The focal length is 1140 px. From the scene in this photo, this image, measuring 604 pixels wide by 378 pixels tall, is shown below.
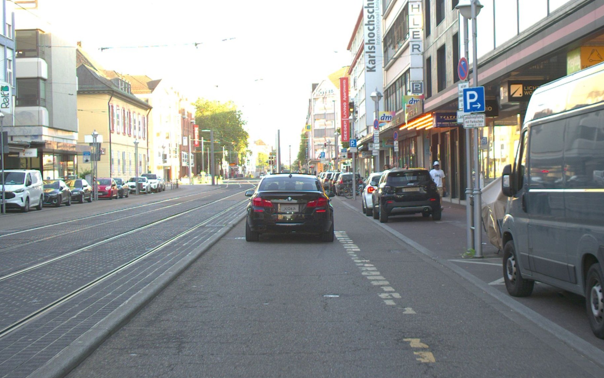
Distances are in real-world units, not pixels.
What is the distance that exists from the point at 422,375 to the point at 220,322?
347 cm

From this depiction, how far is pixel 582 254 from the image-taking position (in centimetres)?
1049

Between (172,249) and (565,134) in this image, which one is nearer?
(565,134)

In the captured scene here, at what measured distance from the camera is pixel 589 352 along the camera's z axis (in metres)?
9.41

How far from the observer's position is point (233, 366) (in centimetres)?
882

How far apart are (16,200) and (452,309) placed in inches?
1629

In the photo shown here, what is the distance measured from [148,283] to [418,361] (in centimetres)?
621

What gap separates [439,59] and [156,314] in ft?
140

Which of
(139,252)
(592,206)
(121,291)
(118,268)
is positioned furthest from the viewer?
(139,252)

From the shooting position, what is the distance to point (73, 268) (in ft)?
57.1

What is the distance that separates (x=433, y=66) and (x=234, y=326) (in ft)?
151

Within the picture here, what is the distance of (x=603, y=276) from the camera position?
389 inches

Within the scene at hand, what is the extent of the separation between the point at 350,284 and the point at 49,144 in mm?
55043

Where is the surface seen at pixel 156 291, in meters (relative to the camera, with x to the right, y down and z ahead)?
(-1.74, 1.21, 13.60)

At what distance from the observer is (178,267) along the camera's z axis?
16814 millimetres

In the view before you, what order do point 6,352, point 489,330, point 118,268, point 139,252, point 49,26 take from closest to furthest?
point 6,352 < point 489,330 < point 118,268 < point 139,252 < point 49,26

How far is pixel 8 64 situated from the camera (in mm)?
63601

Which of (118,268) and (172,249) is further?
(172,249)

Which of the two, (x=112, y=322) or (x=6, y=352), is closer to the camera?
(x=6, y=352)

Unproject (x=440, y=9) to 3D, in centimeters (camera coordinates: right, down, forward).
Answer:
(655, -840, 5342)

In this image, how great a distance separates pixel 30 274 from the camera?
1652 centimetres

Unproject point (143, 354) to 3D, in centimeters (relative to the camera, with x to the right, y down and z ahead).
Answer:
(-132, 137, 949)

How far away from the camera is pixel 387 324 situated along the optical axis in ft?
37.2
